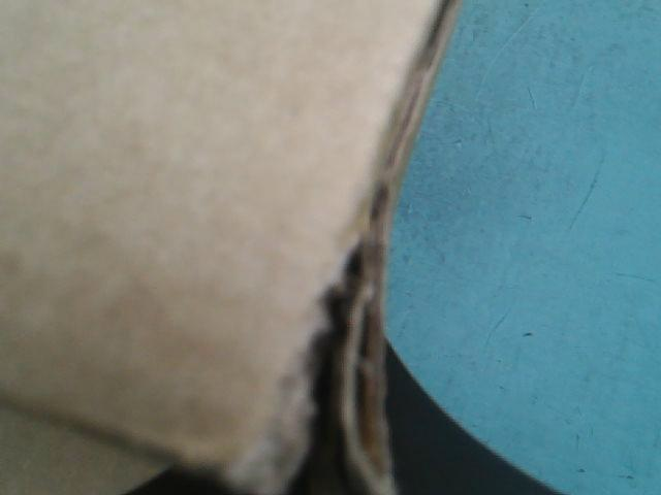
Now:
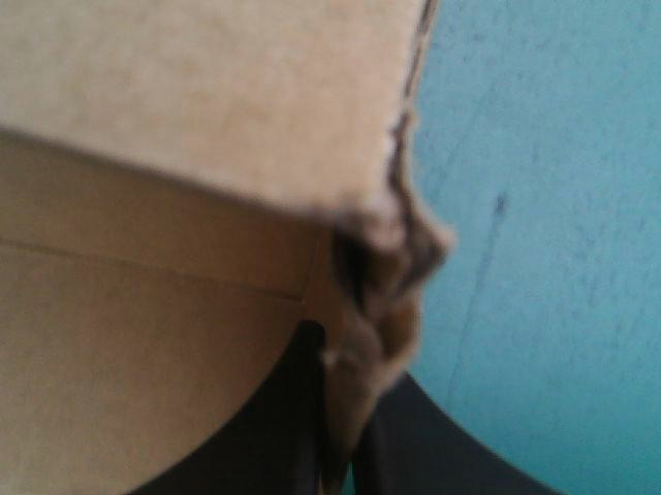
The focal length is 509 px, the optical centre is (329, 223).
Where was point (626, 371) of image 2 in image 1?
out of view
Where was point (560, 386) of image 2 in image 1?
out of view
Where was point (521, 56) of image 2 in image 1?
out of view
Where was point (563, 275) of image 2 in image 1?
out of view
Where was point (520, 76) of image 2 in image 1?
out of view
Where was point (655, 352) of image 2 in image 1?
out of view
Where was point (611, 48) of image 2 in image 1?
out of view
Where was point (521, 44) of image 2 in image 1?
out of view
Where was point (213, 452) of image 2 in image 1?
on the gripper
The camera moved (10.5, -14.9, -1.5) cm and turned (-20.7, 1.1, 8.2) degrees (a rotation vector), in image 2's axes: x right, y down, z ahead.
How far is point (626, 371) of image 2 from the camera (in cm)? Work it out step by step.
Match in image 1: out of view, so can't triangulate
Depth ≈ 24.9 cm
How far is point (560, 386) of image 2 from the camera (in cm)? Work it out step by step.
Match in image 1: out of view, so can't triangulate
Depth ≈ 25.0 cm
